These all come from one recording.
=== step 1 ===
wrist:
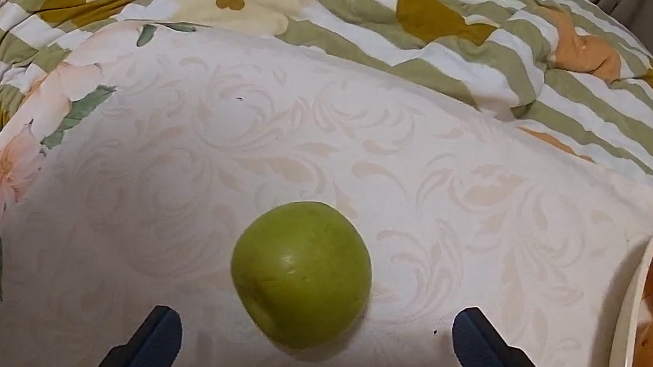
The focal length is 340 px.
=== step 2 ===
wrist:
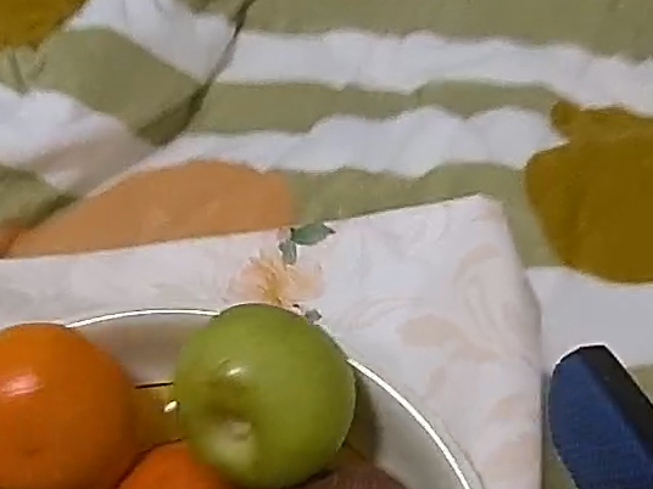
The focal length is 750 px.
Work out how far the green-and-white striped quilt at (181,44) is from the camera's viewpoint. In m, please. 0.615 meters
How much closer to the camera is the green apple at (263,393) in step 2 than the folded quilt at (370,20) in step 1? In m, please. 0.320 meters
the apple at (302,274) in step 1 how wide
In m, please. 0.049 meters
